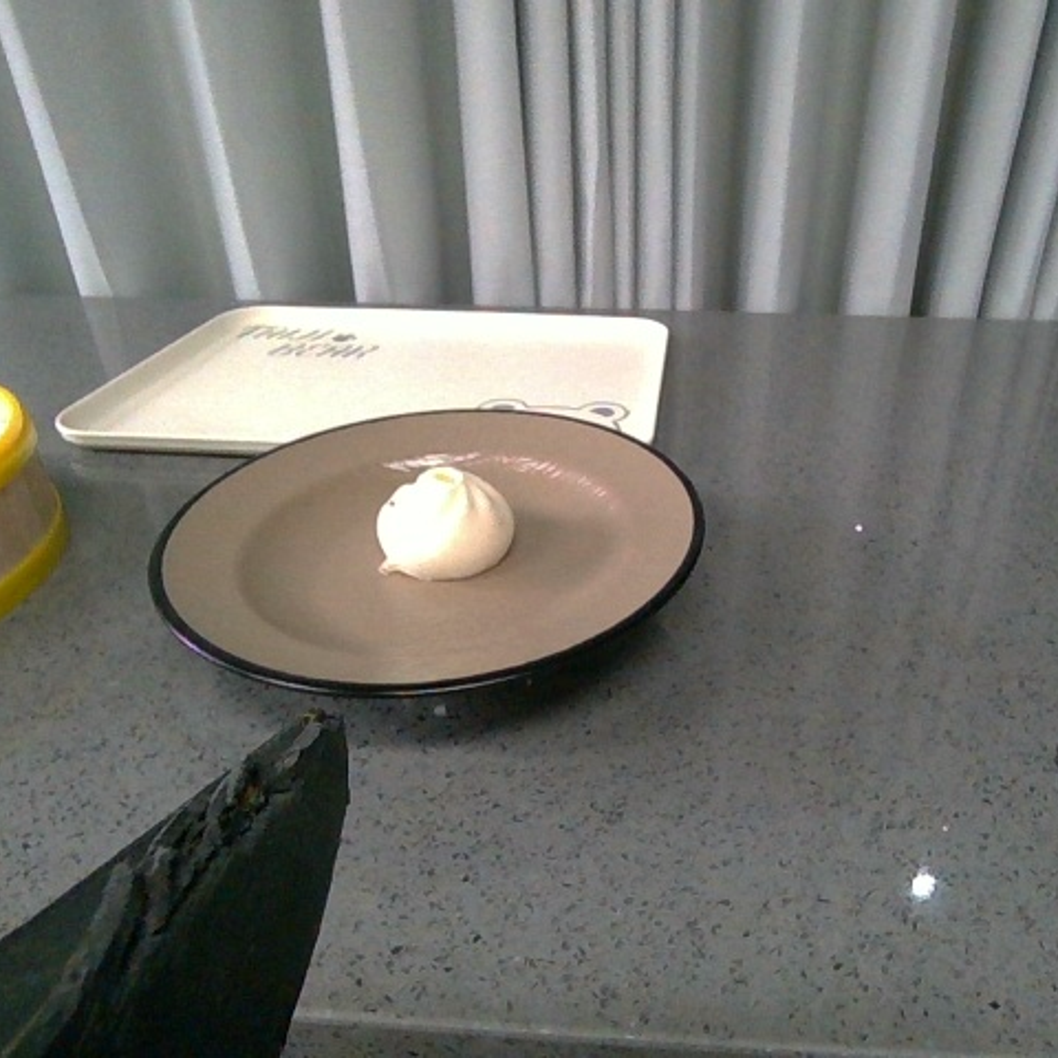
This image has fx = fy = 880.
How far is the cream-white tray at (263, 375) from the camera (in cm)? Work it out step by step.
Physical size: about 38.3 cm
Edges: (113, 380), (660, 380)
Size in pixels = 660 - 113 = 547 px
Distance = focal length * physical size / size in pixels = 880 * 38.3 / 547 = 61.6 cm
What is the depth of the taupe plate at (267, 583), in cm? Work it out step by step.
Physical size: about 21.5 cm
Edges: (150, 577), (701, 529)
Size in pixels = sqrt((701 - 150)^2 + (577 - 529)^2) = 553 px
Distance = focal length * physical size / size in pixels = 880 * 21.5 / 553 = 34.2 cm
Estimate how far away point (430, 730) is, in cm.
33.0
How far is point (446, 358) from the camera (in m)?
0.686
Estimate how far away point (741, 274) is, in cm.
80.9
